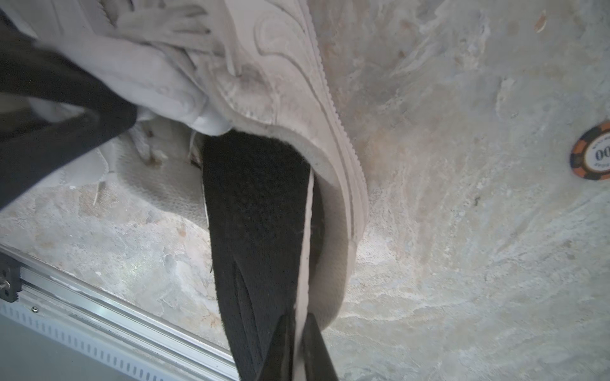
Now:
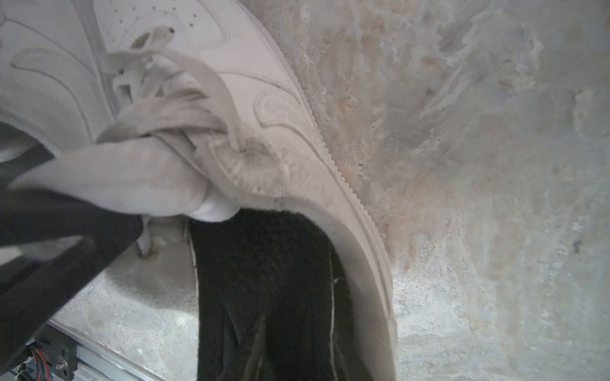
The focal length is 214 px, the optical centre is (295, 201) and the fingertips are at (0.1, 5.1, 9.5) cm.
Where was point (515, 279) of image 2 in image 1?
[433, 222]
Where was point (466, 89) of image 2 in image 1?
[429, 58]
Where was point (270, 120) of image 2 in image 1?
[269, 47]
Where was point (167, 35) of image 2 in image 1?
out of view
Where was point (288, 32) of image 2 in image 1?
out of view
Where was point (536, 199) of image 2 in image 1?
[459, 161]
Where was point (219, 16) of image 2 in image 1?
out of view
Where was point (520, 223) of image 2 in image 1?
[445, 179]
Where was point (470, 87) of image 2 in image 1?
[432, 57]
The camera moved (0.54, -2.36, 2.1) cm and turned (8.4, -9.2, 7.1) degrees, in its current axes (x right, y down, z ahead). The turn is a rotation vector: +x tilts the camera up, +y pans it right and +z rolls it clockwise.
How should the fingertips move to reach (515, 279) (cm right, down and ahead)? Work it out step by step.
Same point in image 1: (433, 222)
Lens distortion: small, but non-square pixels can throw off triangulation
Depth by eye: about 15.0 cm
Right of the camera: about 15.5 cm
Down from the camera: about 5.0 cm
Offset = (right, down, depth) - fingertips = (15.5, 5.0, 15.0) - (0.1, 5.1, 9.5) = (15.4, -0.1, 5.5) cm
Would closing now pinch that exact spot? no
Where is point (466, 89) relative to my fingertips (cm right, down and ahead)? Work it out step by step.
Same point in image 1: (429, 58)
Lens distortion: small, but non-square pixels can throw off triangulation
Depth by eye: about 13.8 cm
Right of the camera: about 11.0 cm
Down from the camera: about -6.8 cm
Offset = (right, down, depth) - fingertips = (11.0, -6.8, 13.8) - (0.1, 5.1, 9.5) = (10.9, -11.9, 4.3) cm
Would closing now pinch that exact spot? no
